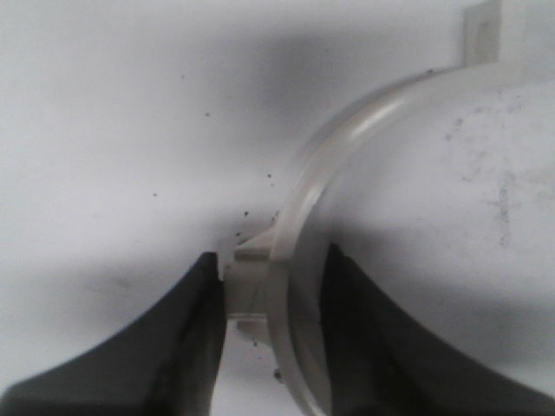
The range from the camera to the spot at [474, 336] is thirteen centimetres.
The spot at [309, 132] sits twelve centimetres from the camera.
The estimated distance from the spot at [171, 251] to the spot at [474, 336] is ten centimetres.
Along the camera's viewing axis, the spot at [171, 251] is thirteen centimetres out.
